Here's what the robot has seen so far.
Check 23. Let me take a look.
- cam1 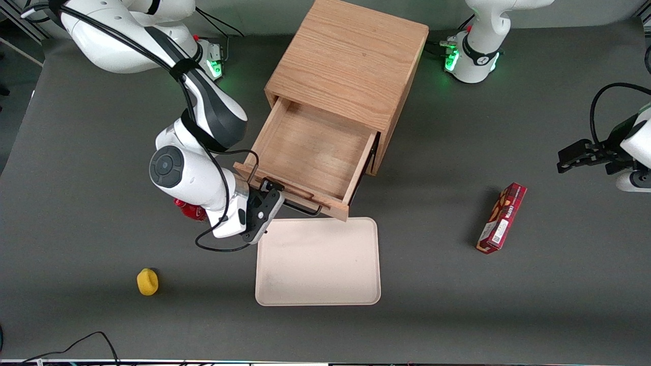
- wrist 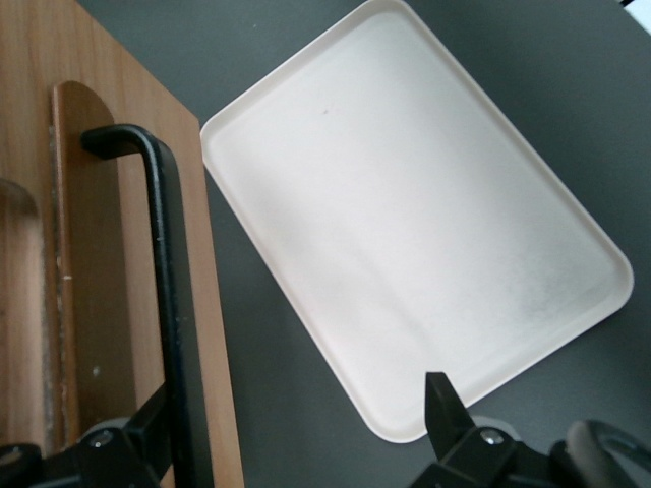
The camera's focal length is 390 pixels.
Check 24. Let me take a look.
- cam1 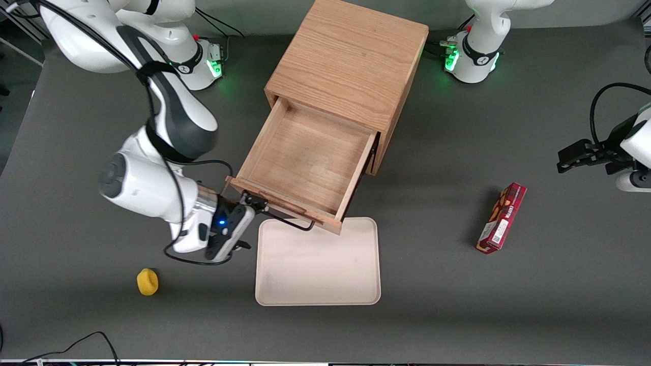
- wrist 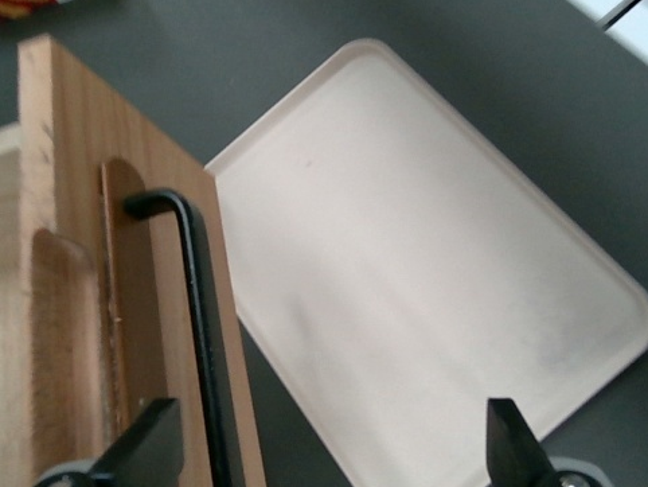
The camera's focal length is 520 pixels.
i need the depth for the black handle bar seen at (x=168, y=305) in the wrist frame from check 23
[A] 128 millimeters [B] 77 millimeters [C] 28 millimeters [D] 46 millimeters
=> [A]
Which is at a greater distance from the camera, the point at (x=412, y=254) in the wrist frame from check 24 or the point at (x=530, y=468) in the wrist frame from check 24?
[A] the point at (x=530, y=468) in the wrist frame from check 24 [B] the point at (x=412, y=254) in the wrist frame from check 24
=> [B]
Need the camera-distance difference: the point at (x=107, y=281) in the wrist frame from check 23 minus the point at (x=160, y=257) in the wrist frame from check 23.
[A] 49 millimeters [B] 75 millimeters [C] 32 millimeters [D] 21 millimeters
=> [D]
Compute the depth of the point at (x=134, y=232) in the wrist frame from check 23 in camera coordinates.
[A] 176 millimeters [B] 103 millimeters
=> [A]
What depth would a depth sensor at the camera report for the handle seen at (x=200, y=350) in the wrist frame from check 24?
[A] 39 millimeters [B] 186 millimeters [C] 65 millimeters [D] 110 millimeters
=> [B]
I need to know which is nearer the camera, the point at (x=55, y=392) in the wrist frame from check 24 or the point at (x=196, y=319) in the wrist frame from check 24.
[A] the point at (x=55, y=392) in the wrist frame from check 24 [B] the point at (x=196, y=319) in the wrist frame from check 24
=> [A]
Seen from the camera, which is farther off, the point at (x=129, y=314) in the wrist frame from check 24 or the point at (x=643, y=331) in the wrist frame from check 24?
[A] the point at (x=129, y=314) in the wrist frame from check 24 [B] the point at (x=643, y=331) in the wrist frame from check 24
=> [B]
